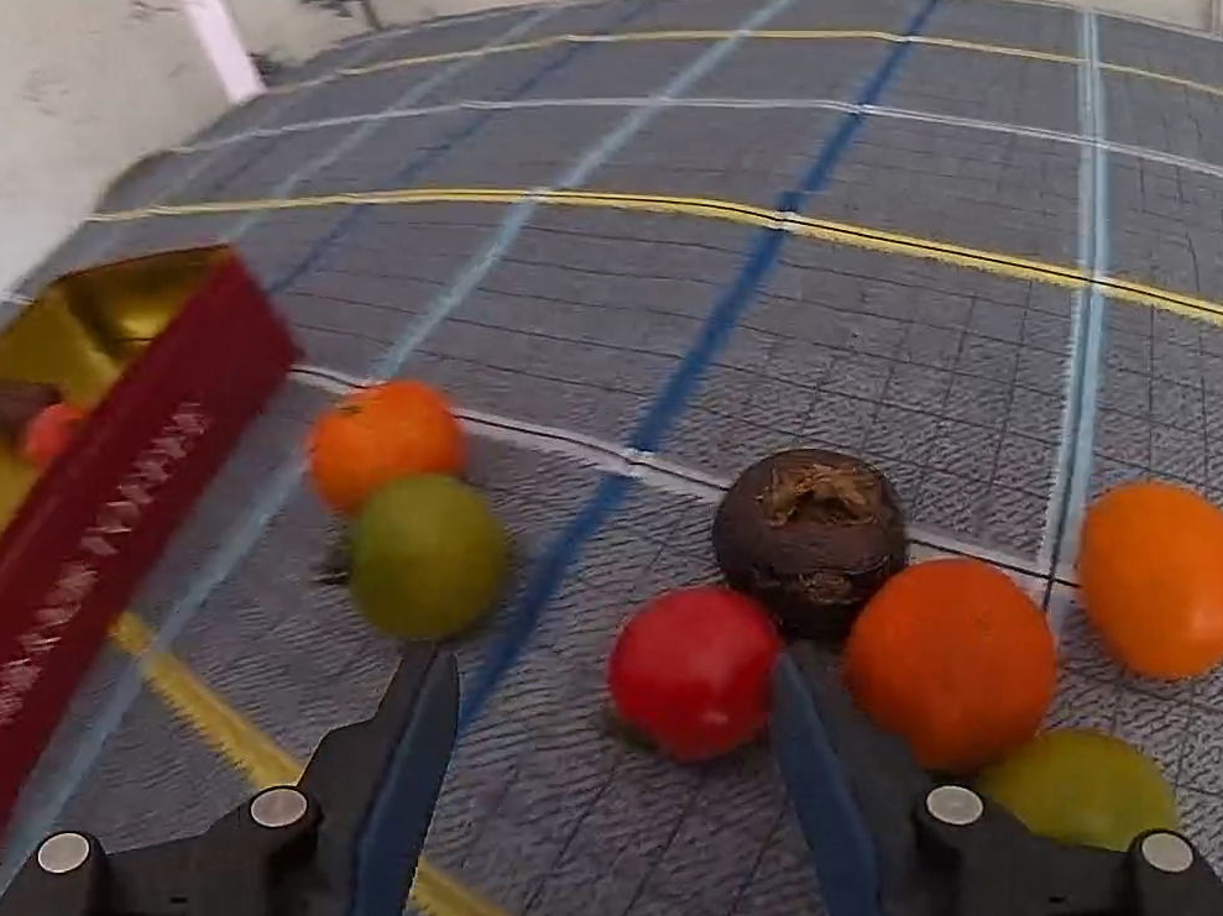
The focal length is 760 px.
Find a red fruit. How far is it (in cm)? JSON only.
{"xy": [694, 659], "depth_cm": 12.1}
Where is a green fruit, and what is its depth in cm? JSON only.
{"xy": [427, 570], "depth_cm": 14.7}
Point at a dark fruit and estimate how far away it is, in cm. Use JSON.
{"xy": [811, 524], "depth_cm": 13.5}
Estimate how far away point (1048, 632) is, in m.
0.109
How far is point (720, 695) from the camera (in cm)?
11.9
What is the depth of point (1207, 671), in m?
0.112
